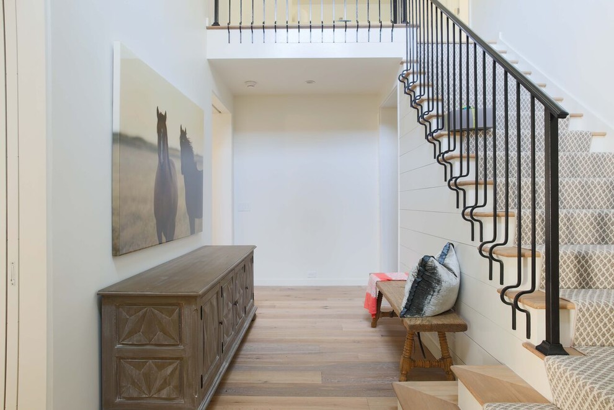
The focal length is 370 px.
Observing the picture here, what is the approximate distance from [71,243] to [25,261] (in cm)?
18

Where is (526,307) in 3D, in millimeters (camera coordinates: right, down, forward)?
(896, 419, 1492)

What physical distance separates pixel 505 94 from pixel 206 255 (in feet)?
7.72

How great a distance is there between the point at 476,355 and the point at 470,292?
0.34 meters

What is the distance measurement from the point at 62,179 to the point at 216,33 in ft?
8.85

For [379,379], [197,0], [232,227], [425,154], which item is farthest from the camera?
[232,227]

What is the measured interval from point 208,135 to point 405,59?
2098 mm

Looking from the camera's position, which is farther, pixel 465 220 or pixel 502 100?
pixel 502 100

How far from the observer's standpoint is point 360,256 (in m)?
4.96

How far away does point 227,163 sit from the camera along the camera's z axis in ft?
15.5

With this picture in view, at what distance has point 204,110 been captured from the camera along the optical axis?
3557 millimetres

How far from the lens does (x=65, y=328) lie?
4.97 ft

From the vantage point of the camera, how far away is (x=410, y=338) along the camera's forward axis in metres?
2.24

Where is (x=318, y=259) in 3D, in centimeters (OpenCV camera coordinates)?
(16, 74, 496)

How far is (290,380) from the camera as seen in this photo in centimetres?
235

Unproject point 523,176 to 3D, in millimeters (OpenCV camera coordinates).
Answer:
(1341, -175, 2264)

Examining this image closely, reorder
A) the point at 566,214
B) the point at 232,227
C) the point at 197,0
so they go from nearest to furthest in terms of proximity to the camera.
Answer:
the point at 566,214
the point at 197,0
the point at 232,227

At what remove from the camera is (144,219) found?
2184 millimetres

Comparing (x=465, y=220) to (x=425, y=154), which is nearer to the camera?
(x=465, y=220)

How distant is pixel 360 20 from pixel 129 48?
5.73m

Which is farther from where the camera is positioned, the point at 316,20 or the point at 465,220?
the point at 316,20

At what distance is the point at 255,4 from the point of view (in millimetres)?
5543

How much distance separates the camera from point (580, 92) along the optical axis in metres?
2.81
